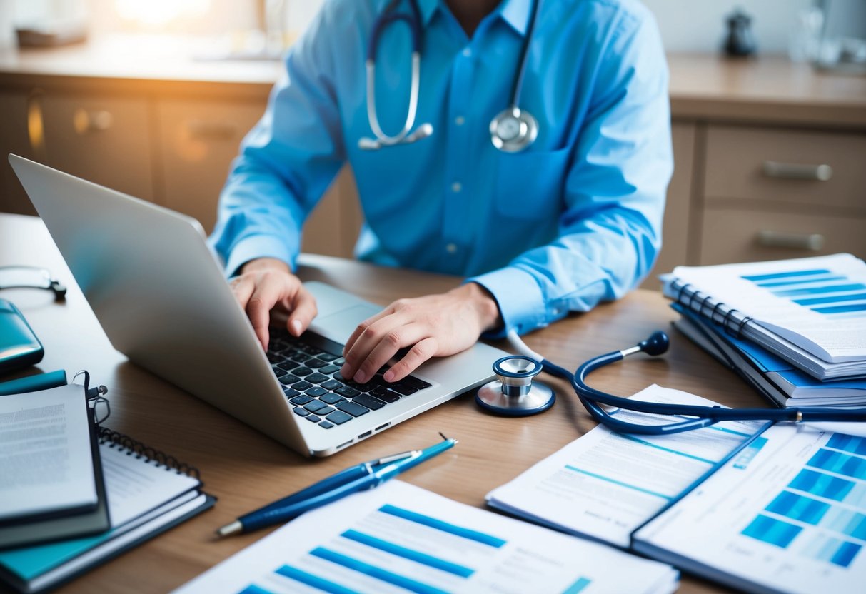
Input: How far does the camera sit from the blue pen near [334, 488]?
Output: Approximately 809 millimetres.
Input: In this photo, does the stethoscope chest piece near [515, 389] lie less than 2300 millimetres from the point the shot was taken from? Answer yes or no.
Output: Yes.
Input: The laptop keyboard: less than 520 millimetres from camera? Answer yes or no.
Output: No.
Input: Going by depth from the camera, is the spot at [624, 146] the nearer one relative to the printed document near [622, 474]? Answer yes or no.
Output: No.
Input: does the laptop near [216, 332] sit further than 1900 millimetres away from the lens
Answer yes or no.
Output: No.
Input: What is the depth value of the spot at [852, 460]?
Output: Approximately 840 millimetres.
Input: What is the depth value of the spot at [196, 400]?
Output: Approximately 947 millimetres.
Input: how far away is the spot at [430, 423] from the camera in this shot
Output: Approximately 905 millimetres.
